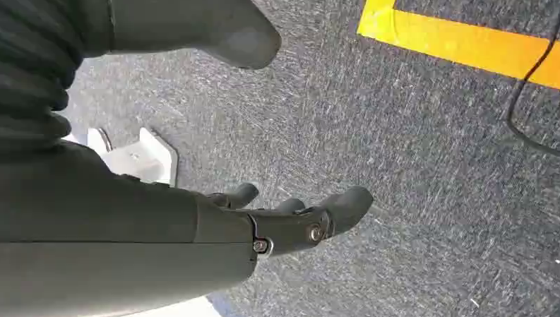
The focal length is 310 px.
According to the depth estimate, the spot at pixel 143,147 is 51.0 inches from the camera.
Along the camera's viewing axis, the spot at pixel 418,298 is 25.3 inches out.
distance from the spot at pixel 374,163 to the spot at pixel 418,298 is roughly 12.0 inches
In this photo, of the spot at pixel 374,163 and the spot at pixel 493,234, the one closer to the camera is the spot at pixel 493,234.
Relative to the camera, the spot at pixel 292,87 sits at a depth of 29.9 inches.
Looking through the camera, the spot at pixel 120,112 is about 59.5 inches away.
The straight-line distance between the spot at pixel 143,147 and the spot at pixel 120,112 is 13.8 inches.
